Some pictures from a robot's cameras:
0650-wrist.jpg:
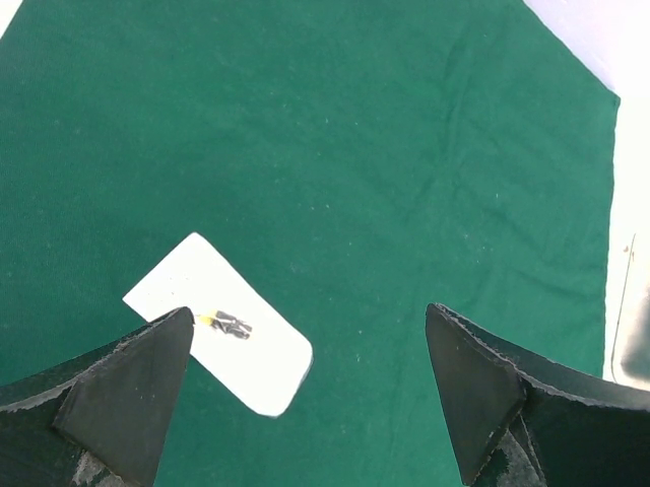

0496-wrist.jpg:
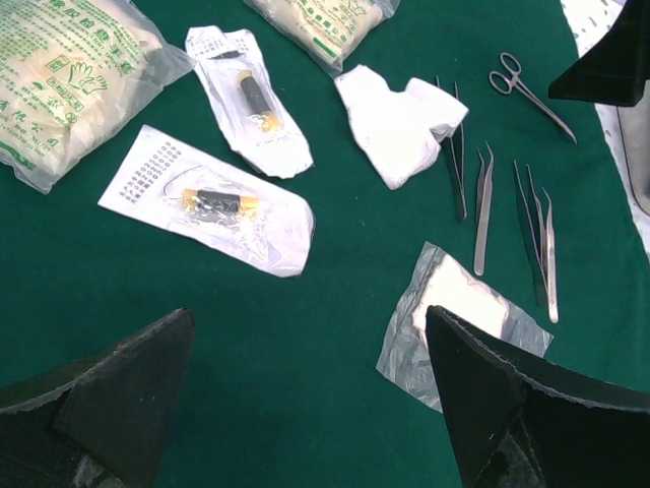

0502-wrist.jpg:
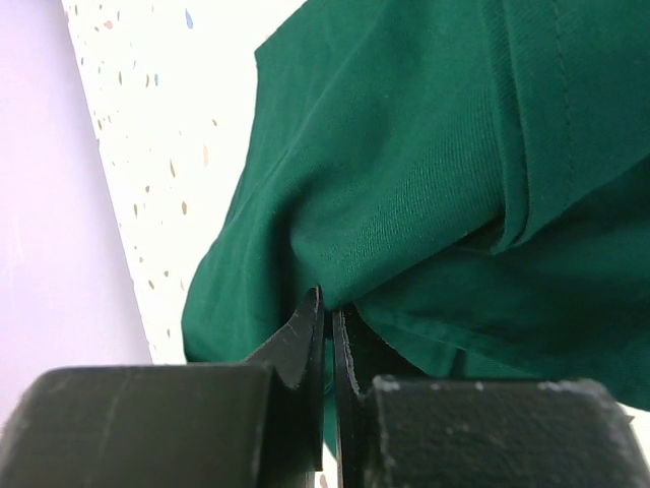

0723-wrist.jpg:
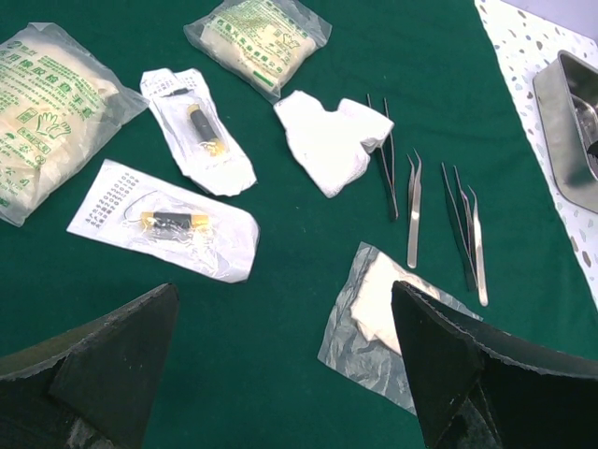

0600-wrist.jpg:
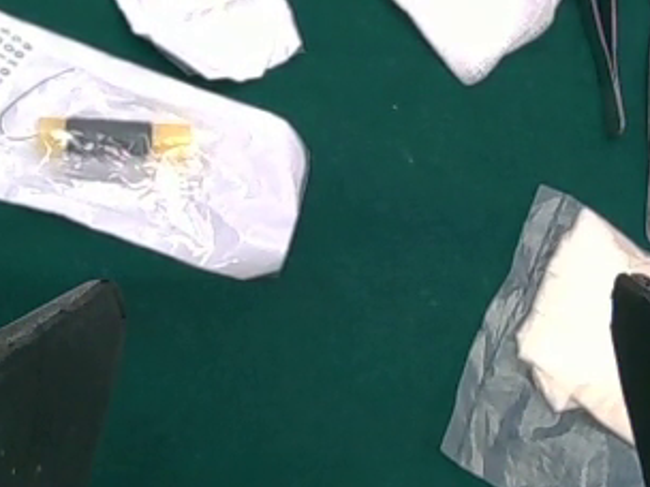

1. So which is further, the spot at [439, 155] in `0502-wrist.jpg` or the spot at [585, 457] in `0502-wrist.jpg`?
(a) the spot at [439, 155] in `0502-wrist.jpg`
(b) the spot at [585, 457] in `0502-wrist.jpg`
a
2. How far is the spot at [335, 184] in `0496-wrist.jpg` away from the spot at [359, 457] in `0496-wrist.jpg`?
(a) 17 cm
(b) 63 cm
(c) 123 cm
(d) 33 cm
a
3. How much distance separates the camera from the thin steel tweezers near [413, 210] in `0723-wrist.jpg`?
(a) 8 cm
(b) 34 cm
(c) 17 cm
b
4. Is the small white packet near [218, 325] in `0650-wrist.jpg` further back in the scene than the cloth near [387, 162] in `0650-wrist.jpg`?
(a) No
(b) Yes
a
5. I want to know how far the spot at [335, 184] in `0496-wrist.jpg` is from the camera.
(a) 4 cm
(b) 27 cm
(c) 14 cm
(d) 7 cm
b
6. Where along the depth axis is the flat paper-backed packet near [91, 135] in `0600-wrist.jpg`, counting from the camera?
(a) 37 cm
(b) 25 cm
b
